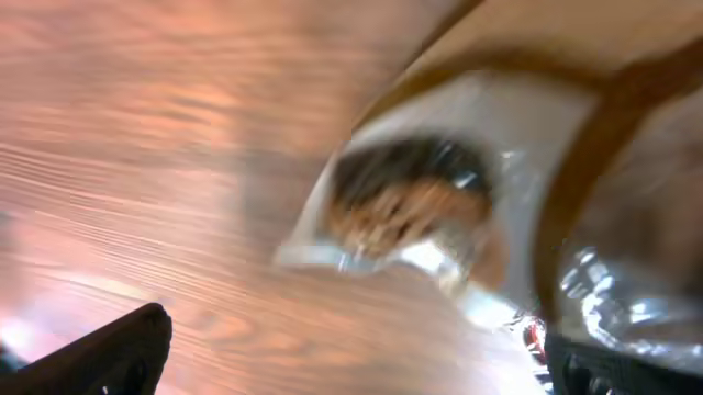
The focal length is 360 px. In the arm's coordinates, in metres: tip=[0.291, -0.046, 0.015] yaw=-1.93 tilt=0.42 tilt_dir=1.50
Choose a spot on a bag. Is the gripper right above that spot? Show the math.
Bag: pixel (462, 198)
Spot straight below the gripper: (380, 265)
Offset right in the image ~ 0.021 m
Offset up in the image ~ 0.032 m
Image right, in the arm's axes = (cos(yaw), sin(yaw)) = (cos(-1.93), sin(-1.93)) = (-0.352, -0.936)
Image up, in the arm's axes = (-sin(yaw), cos(yaw)) = (0.936, -0.352)
Move = offset right * image right + offset up * image up = 0.021 * (-0.352, -0.936) + 0.032 * (0.936, -0.352) = (0.023, -0.031) m
Target = tip + move = (0.291, -0.046) + (0.023, -0.031) = (0.314, -0.077) m
Distance to move = sqrt(0.023**2 + (-0.031)**2) = 0.039 m
Lined up (within 0.02 m)? 0.039 >= 0.02, so no
